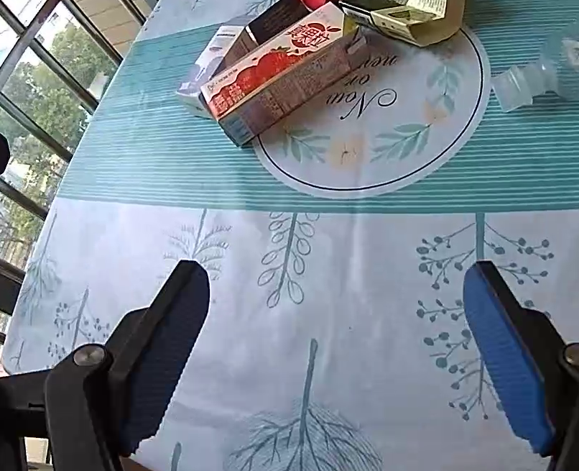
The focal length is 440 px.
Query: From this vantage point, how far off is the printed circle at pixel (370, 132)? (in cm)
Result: 31.8 cm
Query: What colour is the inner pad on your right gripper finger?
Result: The inner pad on the right finger is blue.
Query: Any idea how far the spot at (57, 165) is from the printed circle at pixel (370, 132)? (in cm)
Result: 64.7 cm
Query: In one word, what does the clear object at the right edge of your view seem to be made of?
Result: Plastic
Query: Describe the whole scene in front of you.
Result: You are looking down at a table surface with a pale covering printed with leafy sprigs, stripes and a large circle. A few boxes and other packages are grouped near the top, and a clear object is at the right edge. Your two dark gripper fingers are open with nothing between them, and a window with greenery outside is at the upper left.
